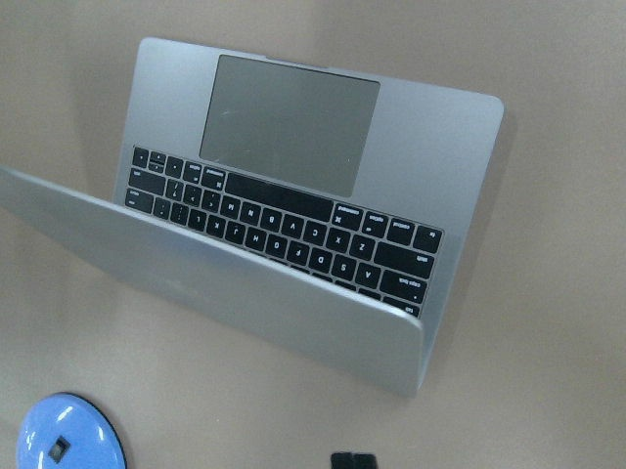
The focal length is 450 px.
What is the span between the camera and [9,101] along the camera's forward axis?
1.532 feet

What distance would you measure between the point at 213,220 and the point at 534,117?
250 millimetres

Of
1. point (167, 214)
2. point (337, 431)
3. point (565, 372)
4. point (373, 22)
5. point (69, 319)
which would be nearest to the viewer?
point (565, 372)

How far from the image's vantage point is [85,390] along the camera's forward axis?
45.4cm

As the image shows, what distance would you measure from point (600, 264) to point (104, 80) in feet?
1.411

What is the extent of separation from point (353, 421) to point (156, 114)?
0.303m

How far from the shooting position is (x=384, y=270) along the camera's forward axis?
0.328 meters

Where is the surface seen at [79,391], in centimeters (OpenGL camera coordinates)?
(-23.8, -16.1, -45.7)

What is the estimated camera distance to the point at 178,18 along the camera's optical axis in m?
0.385

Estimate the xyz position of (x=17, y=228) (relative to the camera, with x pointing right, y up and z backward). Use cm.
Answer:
(-31.3, 0.5, -47.5)

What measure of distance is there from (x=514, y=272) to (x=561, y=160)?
78 millimetres

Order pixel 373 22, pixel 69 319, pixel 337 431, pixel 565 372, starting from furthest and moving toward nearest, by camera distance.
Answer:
1. pixel 69 319
2. pixel 337 431
3. pixel 373 22
4. pixel 565 372

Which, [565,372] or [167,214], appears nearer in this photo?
[565,372]

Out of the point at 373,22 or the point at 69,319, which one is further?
the point at 69,319

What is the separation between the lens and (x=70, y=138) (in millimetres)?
439

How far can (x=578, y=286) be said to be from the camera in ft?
0.950

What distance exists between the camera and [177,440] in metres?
0.416

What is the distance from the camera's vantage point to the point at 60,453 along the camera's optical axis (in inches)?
16.71

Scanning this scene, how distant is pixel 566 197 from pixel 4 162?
1.725ft

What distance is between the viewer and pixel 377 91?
32.3cm

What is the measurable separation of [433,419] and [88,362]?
1.098ft

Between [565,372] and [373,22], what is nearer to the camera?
[565,372]

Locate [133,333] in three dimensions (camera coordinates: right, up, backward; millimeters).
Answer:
(-170, -95, -427)
